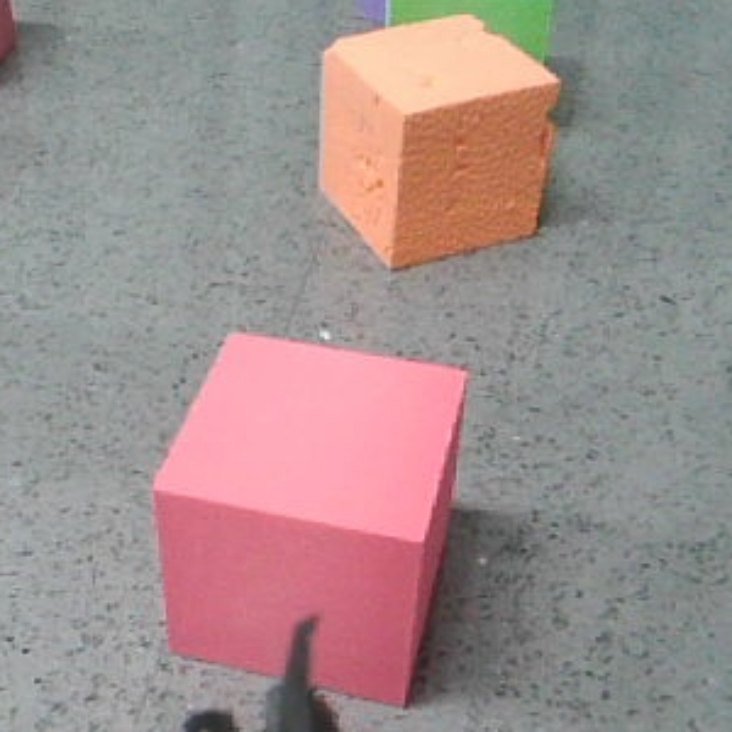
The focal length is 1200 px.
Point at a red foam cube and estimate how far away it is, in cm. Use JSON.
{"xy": [303, 486], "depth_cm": 26.6}
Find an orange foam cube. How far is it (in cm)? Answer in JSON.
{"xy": [437, 135], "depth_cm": 39.9}
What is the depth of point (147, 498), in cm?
35.0
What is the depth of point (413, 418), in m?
0.28
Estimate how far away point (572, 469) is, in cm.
35.3
